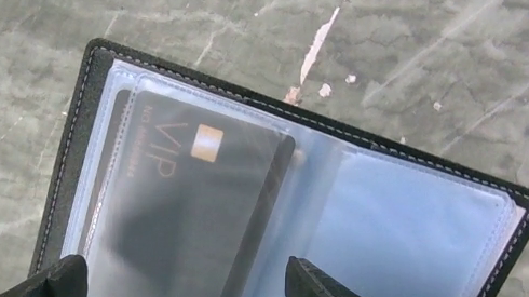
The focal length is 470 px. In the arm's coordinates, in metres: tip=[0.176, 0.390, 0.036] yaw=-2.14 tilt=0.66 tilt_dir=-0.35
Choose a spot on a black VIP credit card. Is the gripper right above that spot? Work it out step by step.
Black VIP credit card: pixel (202, 164)
Going straight down, the gripper lands at: (195, 253)
Error right in the picture ≈ 0.003 m
Error up in the picture ≈ 0.032 m
Picture right, in the arm's axes = (cos(yaw), sin(yaw)) = (cos(-2.14), sin(-2.14)) = (-0.539, -0.842)
Picture up, in the arm's axes = (-sin(yaw), cos(yaw)) = (0.842, -0.539)
Move = error right · picture right + error up · picture up = 0.003 · (-0.539, -0.842) + 0.032 · (0.842, -0.539) = (0.025, -0.020) m
Goal = tip + move = (0.176, 0.390) + (0.025, -0.020) = (0.201, 0.370) m
Distance to move = √(0.025² + (-0.020)²) = 0.032 m
Lined up (within 0.02 m)? 0.032 ≥ 0.02, so no
